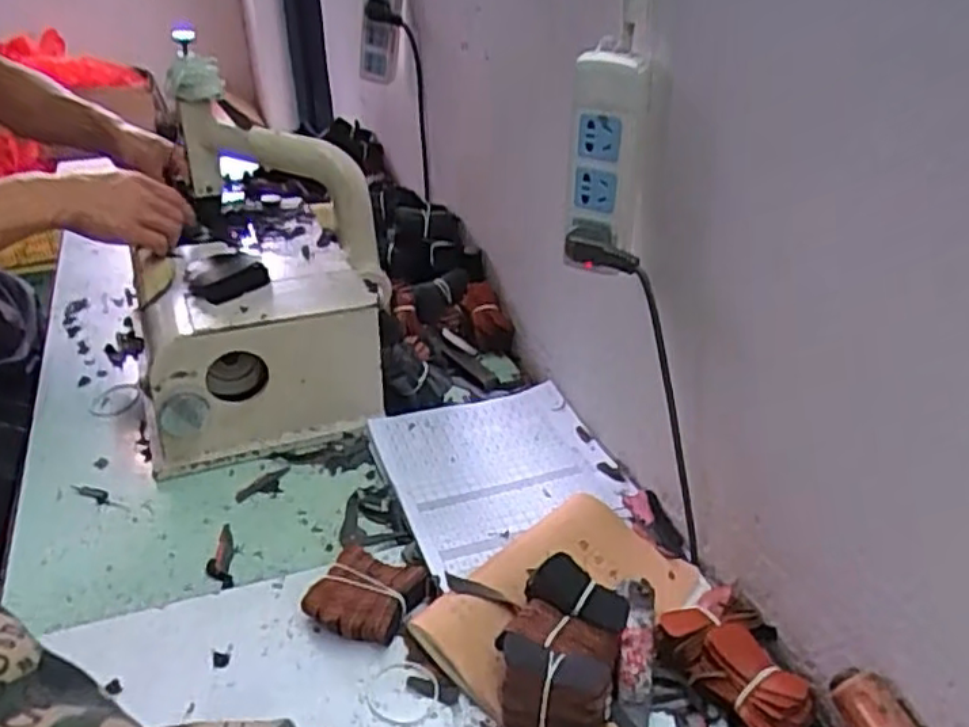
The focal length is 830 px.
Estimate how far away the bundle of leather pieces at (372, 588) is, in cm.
64.9
